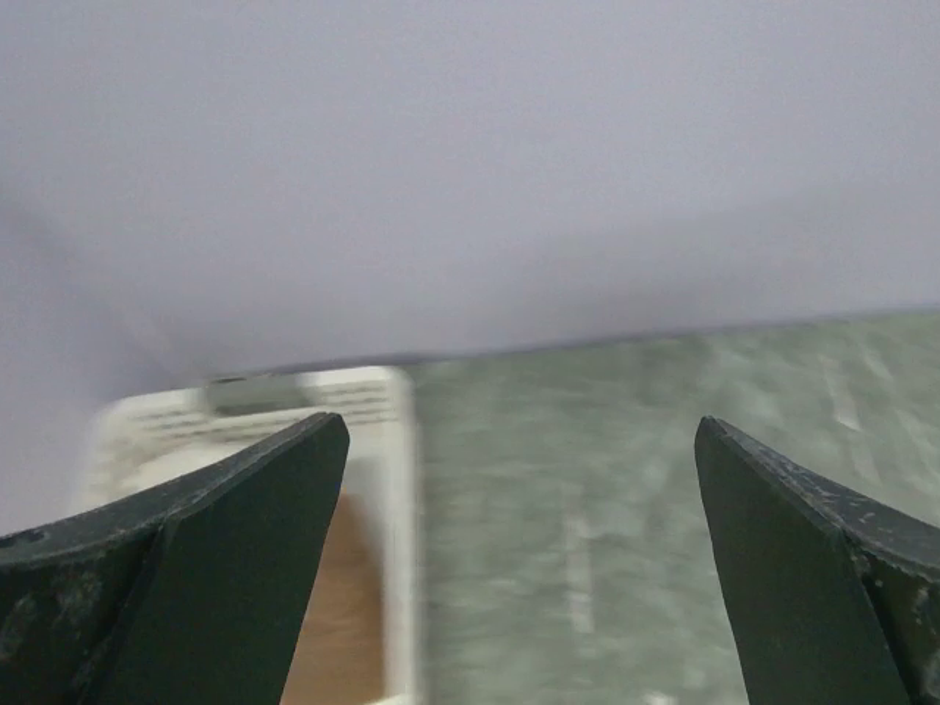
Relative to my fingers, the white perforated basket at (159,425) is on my left.
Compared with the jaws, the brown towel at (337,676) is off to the left.
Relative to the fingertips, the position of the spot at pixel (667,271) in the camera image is higher.
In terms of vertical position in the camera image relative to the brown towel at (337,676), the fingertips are further up.
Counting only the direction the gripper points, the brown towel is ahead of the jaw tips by 1.2cm.
